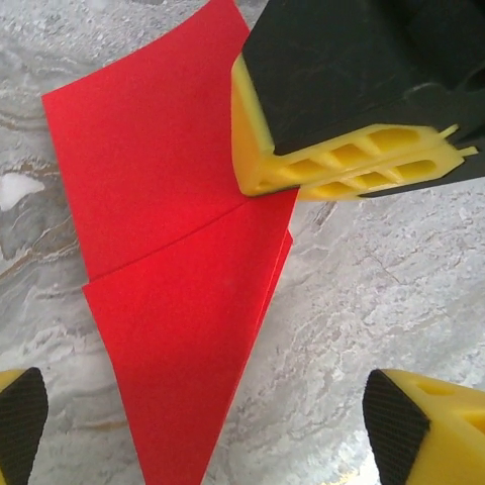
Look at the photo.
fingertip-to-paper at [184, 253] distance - 7.2 centimeters
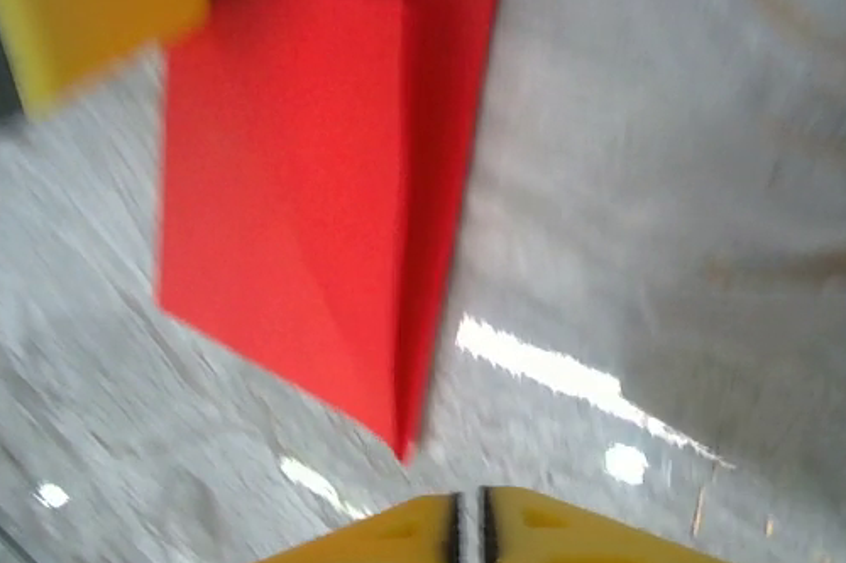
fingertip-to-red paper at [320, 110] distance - 8.8 centimeters
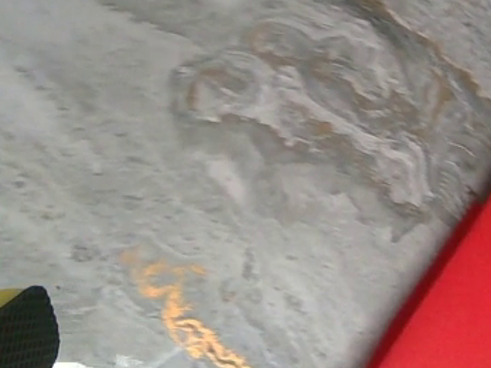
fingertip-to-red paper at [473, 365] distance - 15.5 centimeters
